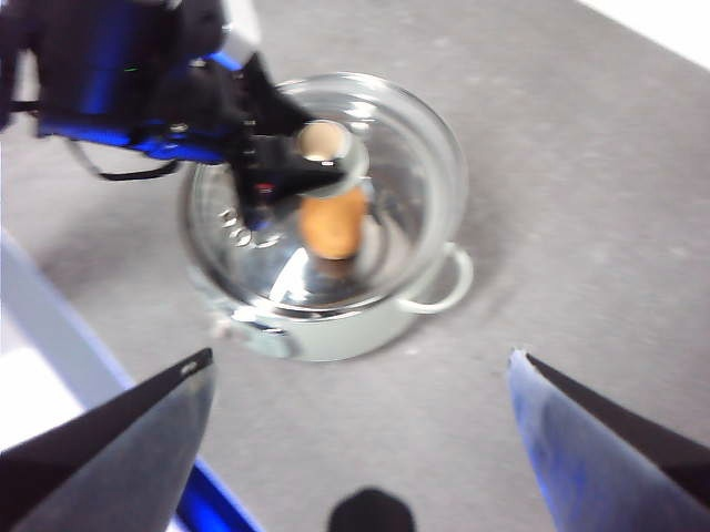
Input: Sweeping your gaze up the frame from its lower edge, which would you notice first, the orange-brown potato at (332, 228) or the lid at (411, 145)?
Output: the orange-brown potato
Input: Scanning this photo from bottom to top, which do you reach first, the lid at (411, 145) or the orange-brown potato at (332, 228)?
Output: the orange-brown potato
